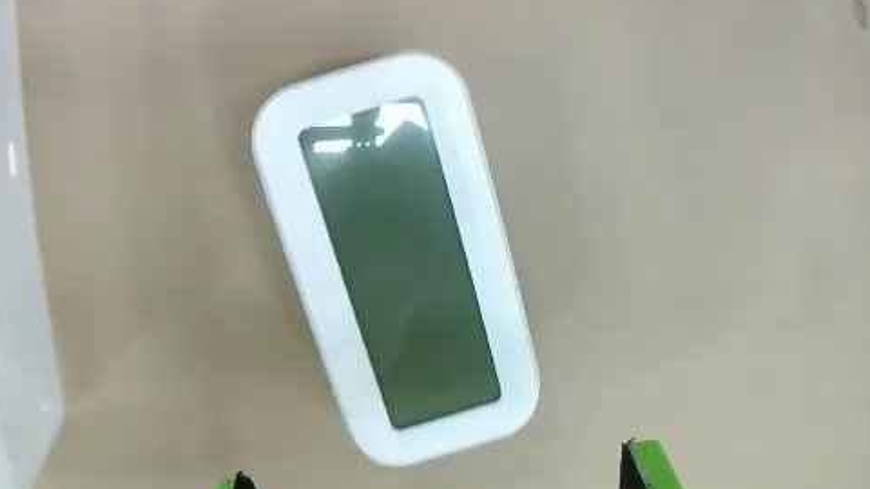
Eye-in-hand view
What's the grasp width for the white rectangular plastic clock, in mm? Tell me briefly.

About 69 mm, judging by the image.

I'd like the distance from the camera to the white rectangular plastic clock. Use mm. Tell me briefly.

Around 201 mm.

